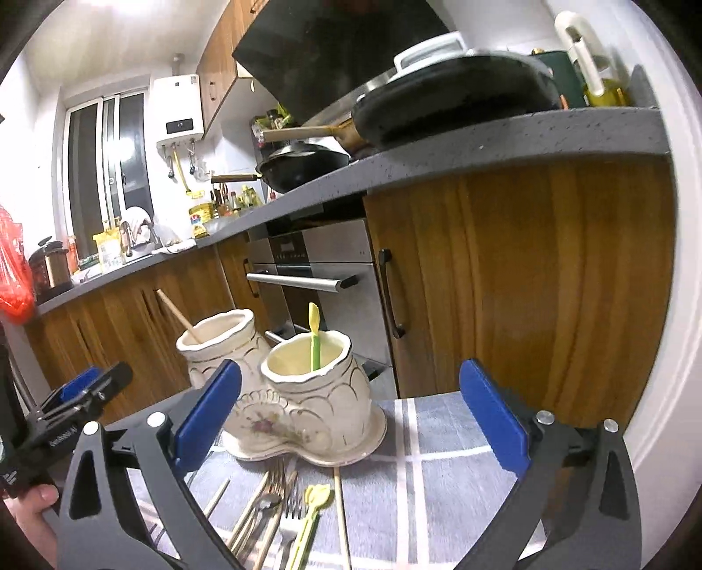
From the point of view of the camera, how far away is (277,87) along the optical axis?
98.0 centimetres

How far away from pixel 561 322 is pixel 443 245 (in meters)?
0.182

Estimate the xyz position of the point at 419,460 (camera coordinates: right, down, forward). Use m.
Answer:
(0.067, 0.161, 0.209)

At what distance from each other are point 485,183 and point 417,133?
0.100 meters

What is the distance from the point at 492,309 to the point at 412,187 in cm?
19.1

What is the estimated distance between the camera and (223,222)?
134.0 cm

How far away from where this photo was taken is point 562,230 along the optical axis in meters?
0.207

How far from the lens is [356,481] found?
0.202 meters

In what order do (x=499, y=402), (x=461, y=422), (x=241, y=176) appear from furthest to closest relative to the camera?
(x=241, y=176) > (x=461, y=422) > (x=499, y=402)

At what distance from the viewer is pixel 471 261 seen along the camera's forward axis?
31.0 cm

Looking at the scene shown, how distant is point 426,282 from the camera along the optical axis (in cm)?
37.7

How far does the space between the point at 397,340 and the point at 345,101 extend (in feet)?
3.302

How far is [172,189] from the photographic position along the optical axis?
143.2 cm

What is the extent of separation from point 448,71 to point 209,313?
1342 mm

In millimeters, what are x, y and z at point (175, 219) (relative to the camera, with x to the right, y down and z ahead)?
(-1113, -437, 1445)

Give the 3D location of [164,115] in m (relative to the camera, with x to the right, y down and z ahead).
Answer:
(-1.187, -1.113, 1.176)

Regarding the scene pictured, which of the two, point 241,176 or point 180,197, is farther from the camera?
point 180,197

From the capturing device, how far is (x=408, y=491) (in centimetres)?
17.7

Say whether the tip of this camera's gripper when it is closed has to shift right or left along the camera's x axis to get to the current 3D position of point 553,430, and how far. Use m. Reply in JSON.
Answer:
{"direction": "right", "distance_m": 0.062}

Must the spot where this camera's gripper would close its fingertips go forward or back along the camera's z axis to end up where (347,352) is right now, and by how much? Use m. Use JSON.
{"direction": "forward", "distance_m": 0.081}

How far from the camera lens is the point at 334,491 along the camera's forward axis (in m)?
0.194

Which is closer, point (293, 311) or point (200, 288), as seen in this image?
point (293, 311)

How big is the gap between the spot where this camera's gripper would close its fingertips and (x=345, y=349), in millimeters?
86

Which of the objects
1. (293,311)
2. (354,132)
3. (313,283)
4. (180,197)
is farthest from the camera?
(180,197)

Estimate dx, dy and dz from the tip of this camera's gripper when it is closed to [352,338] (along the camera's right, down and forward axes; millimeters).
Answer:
(8, 74, 449)

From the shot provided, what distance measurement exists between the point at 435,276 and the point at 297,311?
0.464 meters

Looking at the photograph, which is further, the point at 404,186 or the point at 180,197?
the point at 180,197
